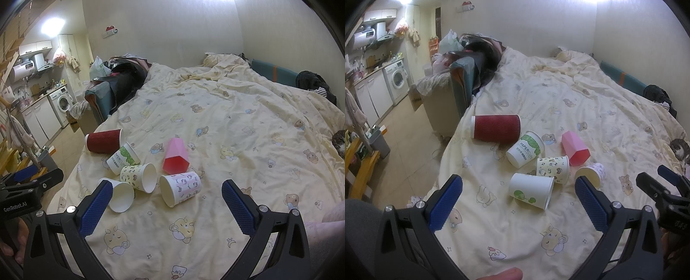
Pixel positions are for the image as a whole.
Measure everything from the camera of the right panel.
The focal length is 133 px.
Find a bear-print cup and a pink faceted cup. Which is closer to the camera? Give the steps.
Bear-print cup: at (553, 169), depth ≈ 27.1 cm
Pink faceted cup: at (575, 148), depth ≈ 32.1 cm
Comparison: 27.1 < 32.1
Closer: bear-print cup
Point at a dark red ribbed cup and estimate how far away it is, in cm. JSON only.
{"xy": [495, 128], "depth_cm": 32.8}
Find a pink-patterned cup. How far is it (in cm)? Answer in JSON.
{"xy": [591, 173], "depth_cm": 26.6}
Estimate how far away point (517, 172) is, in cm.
31.9
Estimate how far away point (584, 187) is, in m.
0.089
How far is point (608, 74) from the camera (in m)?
1.157
